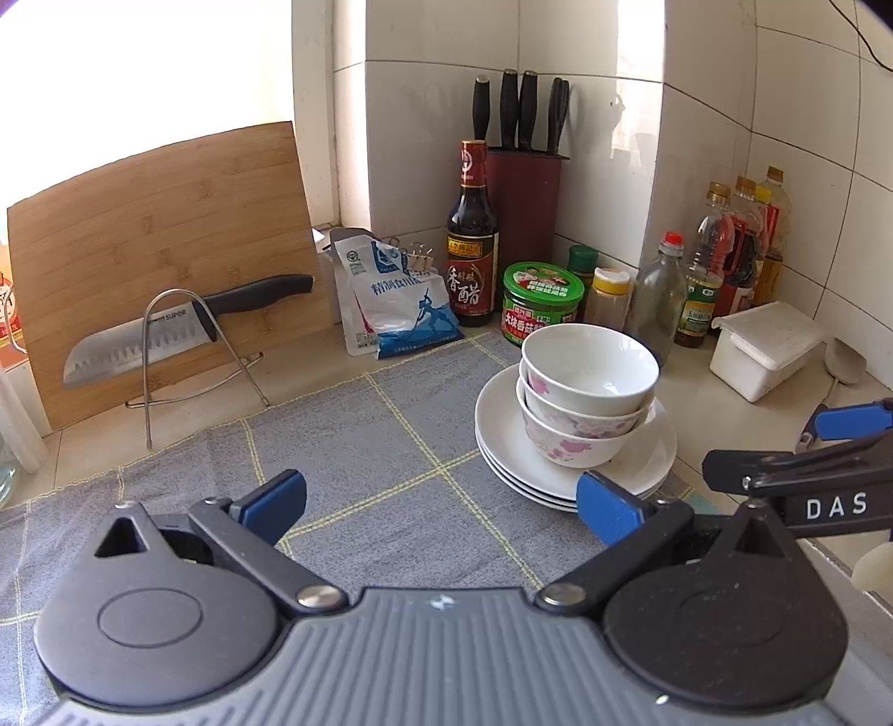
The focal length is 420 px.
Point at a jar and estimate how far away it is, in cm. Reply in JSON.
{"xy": [544, 293], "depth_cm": 47.4}
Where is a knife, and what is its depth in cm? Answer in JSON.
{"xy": [113, 351], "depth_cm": 31.7}
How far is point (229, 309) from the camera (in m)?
0.372
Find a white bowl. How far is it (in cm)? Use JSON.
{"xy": [584, 369], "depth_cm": 34.7}
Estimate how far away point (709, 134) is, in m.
0.427
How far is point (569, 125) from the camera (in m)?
0.478
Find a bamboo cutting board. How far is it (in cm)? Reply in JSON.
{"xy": [206, 215], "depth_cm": 35.6}
